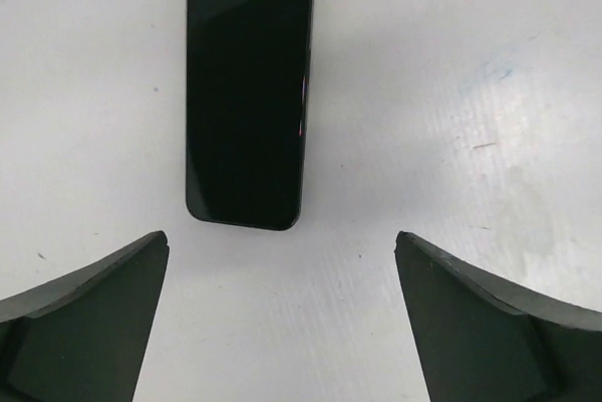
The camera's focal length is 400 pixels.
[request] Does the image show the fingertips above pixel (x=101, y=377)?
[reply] Yes.
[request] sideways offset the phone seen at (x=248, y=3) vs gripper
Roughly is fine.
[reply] Left: 2 centimetres.
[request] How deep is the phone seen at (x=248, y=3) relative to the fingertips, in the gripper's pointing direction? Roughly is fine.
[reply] Approx. 14 centimetres.
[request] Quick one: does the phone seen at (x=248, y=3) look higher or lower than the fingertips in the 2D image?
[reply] Higher.
